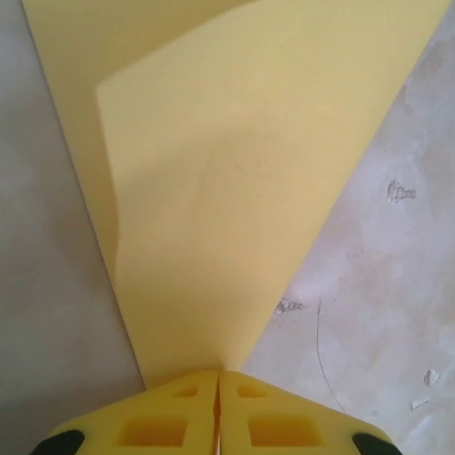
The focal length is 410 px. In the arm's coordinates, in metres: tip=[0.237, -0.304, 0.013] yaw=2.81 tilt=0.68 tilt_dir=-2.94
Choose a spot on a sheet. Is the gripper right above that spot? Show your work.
Sheet: pixel (222, 175)
Where the gripper would land: (214, 386)
Error right in the picture ≈ 0.001 m
Error up in the picture ≈ 0.048 m
Picture right, in the arm's axes = (cos(yaw), sin(yaw)) = (cos(2.81), sin(2.81)) = (-0.946, 0.326)
Picture up, in the arm's axes = (-sin(yaw), cos(yaw)) = (-0.326, -0.946)
Move = error right * picture right + error up * picture up = 0.001 * (-0.946, 0.326) + 0.048 * (-0.326, -0.946) = (-0.017, -0.045) m
Goal = tip + move = (0.237, -0.304) + (-0.017, -0.045) = (0.220, -0.349) m
Length of the move = sqrt((-0.017)^2 + (-0.045)^2) = 0.048 m
Lined up (within 0.02 m)? 0.048 >= 0.02, so no
